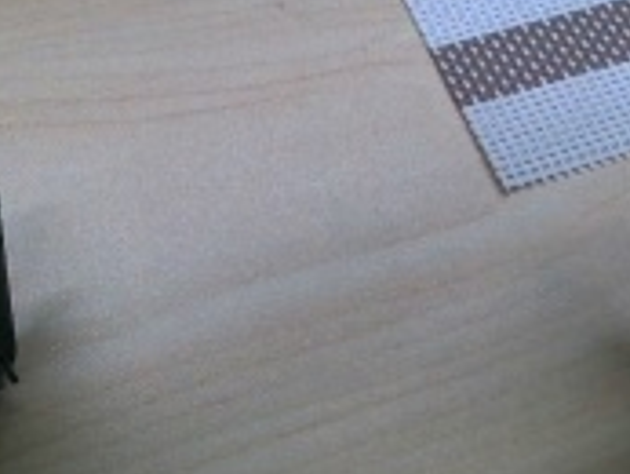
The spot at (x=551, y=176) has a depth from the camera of 11.5cm.
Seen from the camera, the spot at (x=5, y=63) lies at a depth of 11.8cm.
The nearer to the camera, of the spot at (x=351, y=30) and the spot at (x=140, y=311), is the spot at (x=140, y=311).
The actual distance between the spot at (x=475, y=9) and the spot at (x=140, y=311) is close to 7.1cm.
